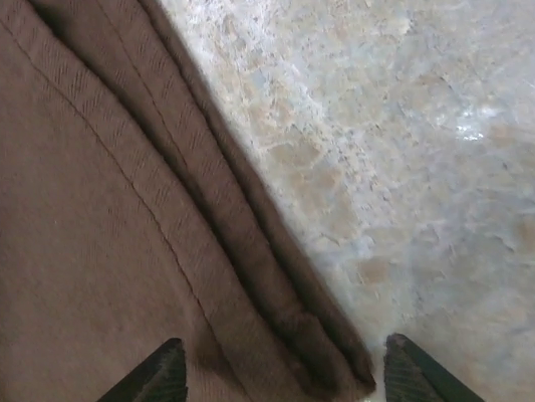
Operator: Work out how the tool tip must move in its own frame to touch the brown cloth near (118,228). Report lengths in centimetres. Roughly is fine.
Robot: Left: 5 centimeters, up: 2 centimeters, forward: 3 centimeters
